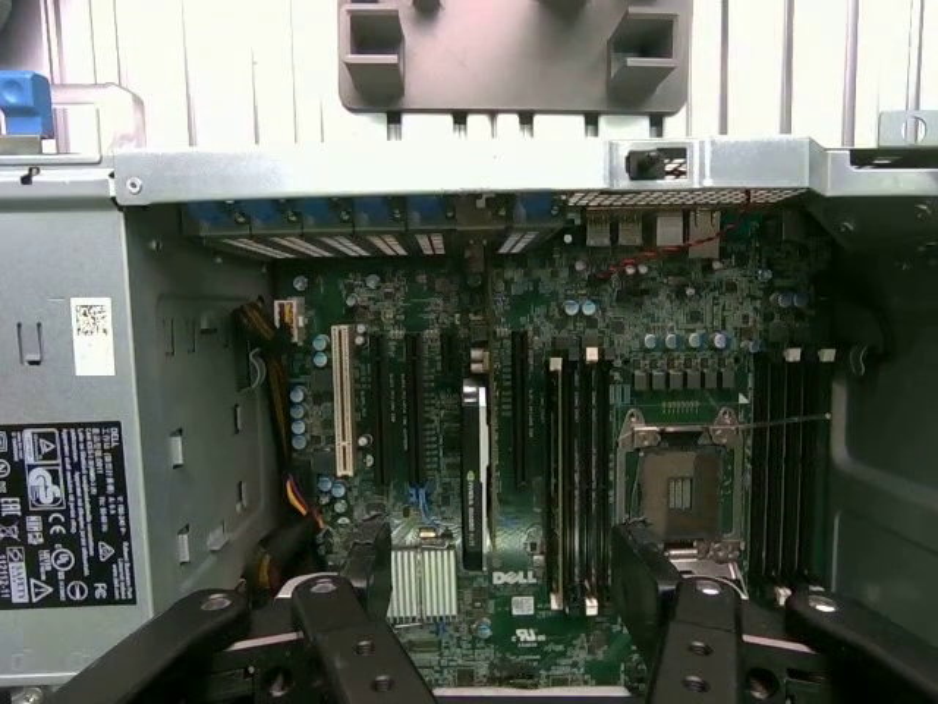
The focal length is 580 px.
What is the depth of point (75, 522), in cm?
19.4
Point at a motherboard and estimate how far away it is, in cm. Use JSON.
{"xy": [506, 402], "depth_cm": 33.9}
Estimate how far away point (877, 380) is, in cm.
31.1
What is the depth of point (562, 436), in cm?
33.6
